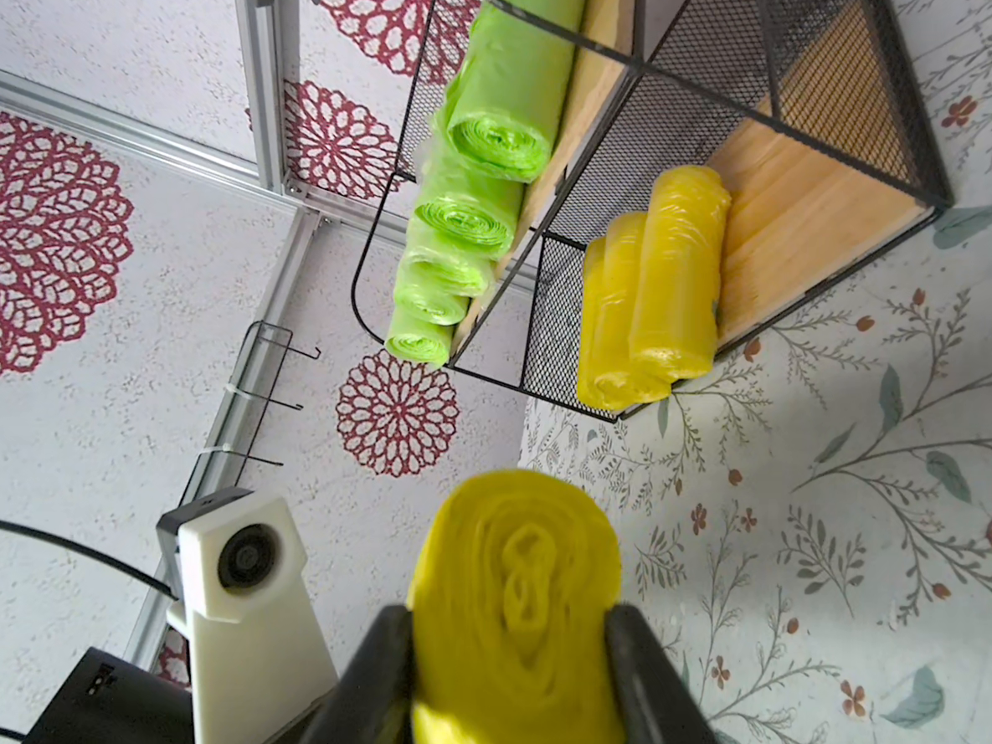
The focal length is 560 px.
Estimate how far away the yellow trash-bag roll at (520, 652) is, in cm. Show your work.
Actual span ≈ 2.8 cm
Edges: (413, 650), (607, 654)
Span in pixels = √((607 - 413)² + (654 - 650)²) = 194 px
Depth = focal length × actual span / span in pixels = 560 × 2.8 / 194 = 8.1 cm
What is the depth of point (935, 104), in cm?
27.4
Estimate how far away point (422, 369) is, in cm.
82.6
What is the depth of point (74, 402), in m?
0.680
